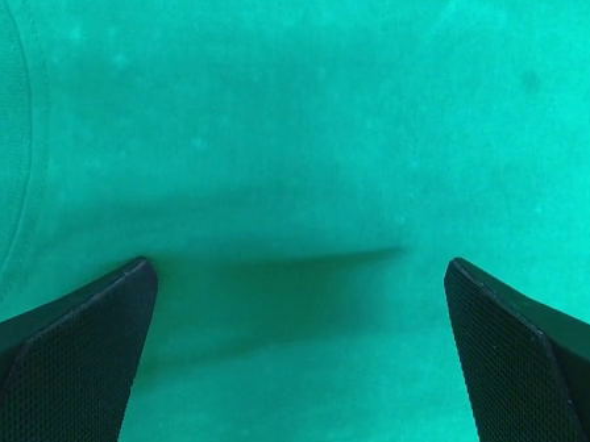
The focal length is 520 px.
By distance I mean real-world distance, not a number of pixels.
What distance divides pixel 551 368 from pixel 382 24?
0.114 m

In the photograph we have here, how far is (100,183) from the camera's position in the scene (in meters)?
0.147

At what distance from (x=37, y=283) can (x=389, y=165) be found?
0.361 ft

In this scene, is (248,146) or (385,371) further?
(385,371)

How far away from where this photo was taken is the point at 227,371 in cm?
16.6

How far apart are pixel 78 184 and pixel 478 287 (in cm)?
11.0

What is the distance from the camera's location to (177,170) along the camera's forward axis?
15.1 centimetres

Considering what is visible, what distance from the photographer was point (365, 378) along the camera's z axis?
17.7 cm

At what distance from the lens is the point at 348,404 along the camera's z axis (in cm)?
17.8

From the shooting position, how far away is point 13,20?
135mm

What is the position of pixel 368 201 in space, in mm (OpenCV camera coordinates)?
(24, -6, 166)

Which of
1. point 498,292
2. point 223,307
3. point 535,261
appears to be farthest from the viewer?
point 535,261

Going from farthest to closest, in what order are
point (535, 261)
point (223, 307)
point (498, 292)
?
point (535, 261), point (223, 307), point (498, 292)

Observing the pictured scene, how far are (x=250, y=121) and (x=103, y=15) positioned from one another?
0.049 metres

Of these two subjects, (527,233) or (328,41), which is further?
(527,233)

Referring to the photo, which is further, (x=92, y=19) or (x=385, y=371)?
(x=385, y=371)

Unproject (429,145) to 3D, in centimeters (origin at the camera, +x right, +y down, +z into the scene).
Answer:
(4.4, -2.5, 16.7)

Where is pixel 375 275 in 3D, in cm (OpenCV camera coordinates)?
(2.7, 1.8, 17.1)

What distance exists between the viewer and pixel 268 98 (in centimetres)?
15.3

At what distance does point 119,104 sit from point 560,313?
12.2 cm

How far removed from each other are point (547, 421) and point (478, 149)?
10.7cm

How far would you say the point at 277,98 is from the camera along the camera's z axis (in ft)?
0.503

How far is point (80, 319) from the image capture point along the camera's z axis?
0.107 meters
